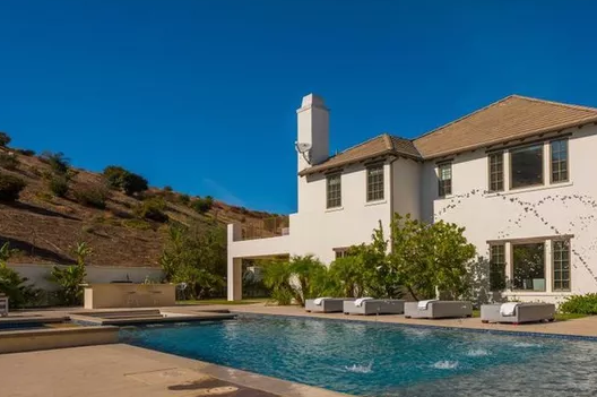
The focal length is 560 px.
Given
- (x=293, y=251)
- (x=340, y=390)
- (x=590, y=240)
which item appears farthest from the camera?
(x=293, y=251)

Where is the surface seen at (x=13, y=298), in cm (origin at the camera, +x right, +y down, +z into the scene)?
(-1179, 417, 2434)

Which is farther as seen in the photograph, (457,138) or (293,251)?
(293,251)

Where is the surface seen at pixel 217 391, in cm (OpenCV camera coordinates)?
(-89, 217, 628)

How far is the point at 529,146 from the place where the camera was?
1864 cm

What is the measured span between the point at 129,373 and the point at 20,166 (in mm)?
55950

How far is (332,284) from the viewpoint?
72.2 ft

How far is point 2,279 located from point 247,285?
520 inches

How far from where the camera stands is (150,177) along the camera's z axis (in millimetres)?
67296

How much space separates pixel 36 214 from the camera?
45225mm

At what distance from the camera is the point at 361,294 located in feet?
70.9

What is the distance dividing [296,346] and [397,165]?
1135cm

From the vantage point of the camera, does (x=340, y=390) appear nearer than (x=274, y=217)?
Yes

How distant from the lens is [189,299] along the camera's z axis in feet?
106

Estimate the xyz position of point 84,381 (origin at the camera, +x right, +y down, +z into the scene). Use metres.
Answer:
(-2.68, 2.31, 7.24)

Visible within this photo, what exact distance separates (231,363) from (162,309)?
13.7m

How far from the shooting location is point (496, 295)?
18782 mm

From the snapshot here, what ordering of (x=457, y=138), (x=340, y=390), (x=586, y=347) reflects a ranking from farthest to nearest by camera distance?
(x=457, y=138), (x=586, y=347), (x=340, y=390)

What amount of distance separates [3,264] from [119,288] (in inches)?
200

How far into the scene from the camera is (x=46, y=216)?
149 feet

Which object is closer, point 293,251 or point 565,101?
point 565,101

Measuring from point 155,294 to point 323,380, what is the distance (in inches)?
771

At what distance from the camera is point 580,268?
54.5 ft
